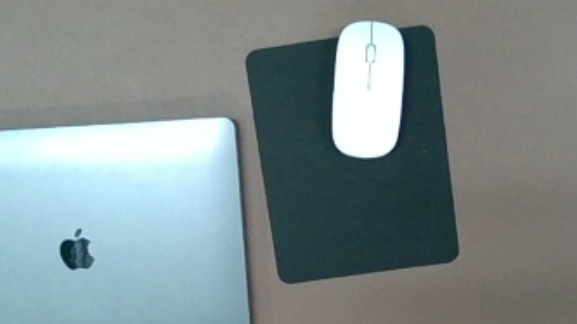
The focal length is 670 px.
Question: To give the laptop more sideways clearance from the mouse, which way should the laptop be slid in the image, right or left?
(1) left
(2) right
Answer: (1)

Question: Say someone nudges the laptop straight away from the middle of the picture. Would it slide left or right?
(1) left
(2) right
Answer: (1)

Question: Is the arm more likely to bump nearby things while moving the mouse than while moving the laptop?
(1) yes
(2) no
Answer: (2)

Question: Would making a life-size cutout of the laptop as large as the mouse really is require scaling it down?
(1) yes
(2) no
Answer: (1)

